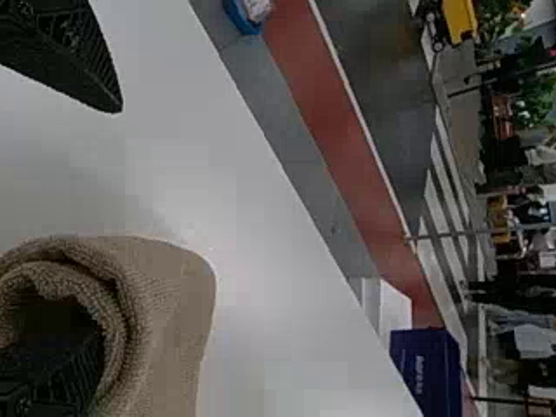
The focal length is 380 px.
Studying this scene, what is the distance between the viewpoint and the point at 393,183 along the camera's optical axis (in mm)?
3561

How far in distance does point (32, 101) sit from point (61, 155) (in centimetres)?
3.8

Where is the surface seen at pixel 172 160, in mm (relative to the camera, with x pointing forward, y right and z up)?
(330, -93, 42)

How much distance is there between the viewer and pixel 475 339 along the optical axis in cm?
550.5

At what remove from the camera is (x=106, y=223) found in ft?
0.890

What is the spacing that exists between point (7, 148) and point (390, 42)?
4664 millimetres

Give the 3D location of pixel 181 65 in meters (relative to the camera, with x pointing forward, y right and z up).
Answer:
(0.357, -0.092, 0.137)

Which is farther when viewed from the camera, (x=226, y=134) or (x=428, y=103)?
(x=428, y=103)

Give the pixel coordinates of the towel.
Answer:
[172, 304]

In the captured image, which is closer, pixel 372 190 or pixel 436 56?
pixel 372 190

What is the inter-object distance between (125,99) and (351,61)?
3.182 metres

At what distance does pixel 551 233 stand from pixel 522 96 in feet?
9.845

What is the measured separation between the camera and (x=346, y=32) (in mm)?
3199

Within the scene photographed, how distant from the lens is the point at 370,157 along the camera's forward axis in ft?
10.538

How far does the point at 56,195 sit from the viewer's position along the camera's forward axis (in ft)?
0.802

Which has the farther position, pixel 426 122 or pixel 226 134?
pixel 426 122

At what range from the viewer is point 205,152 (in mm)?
366

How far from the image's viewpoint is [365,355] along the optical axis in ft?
1.949
